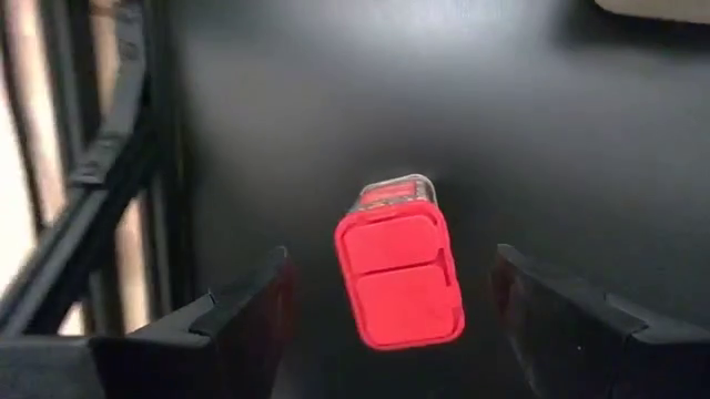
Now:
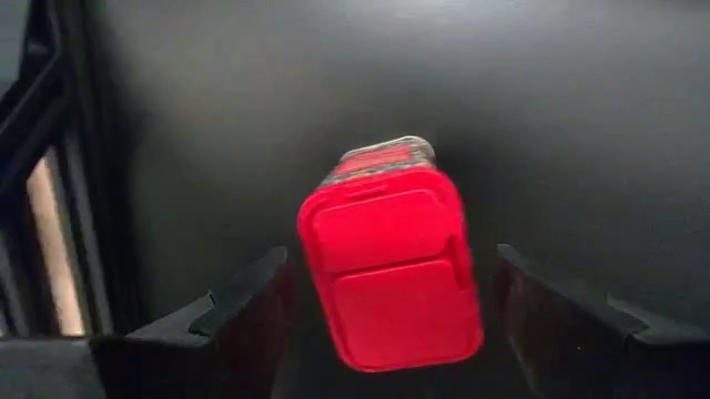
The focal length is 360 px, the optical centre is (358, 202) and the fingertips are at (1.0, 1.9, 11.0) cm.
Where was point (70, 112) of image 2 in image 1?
[157, 159]
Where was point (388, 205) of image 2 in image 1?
[397, 226]
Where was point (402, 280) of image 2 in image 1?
[406, 279]
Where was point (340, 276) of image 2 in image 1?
[363, 276]
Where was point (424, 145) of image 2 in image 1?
[425, 182]
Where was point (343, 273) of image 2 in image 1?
[365, 273]
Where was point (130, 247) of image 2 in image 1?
[190, 258]
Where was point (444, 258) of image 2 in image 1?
[436, 264]
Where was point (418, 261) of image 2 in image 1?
[418, 266]
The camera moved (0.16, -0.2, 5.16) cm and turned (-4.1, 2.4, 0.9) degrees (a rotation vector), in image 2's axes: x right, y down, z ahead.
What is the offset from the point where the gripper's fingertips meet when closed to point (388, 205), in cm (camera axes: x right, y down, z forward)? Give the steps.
Match in image 1: (397, 226)
Lens distortion: small
Without the rotation = (397, 226) rotated by (4.1, -2.4, -0.9) degrees = (382, 200)
Shift in x = 382 - 388 = -6 px, too small to triangulate
Depth ≈ 10.9 cm
Right of the camera = (x - centre x) · depth / focal length = (388 - 358) · 10.9 / 360 = 0.9 cm
Down from the camera = (y - centre y) · depth / focal length = (205 - 202) · 10.9 / 360 = 0.1 cm
Offset = (right, down, depth) - fingertips = (0.9, 0.1, 10.9) - (1.0, 1.9, 11.0) = (-0.1, -1.8, -0.1) cm
Would the fingertips close on that exact spot? maybe
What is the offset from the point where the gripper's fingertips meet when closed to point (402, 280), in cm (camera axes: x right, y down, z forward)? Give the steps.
Match in image 1: (406, 279)
Lens distortion: small
Without the rotation = (406, 279) rotated by (4.1, -2.4, -0.9) degrees = (391, 251)
Shift in y = 251 - 280 = -29 px
Pixels from centre = 251 - 202 = 49 px
Depth = (focal length · move down - pixels from centre · move ahead) / shift = (360 · (-0.2) - 49 · 5.16) / (-29) = (-72 - 252.84) / (-29) = -324.84 / (-29) = 11.2 cm
Right of the camera = (x - centre x) · depth / focal length = (402 - 358) · 11.2 / 360 = 1.4 cm
Down from the camera = (y - centre y) · depth / focal length = (280 - 202) · 11.2 / 360 = 2.4 cm
Offset = (right, down, depth) - fingertips = (1.4, 2.4, 11.2) - (1.0, 1.9, 11.0) = (0.4, 0.5, 0.2) cm
Would the fingertips close on that exact spot? yes
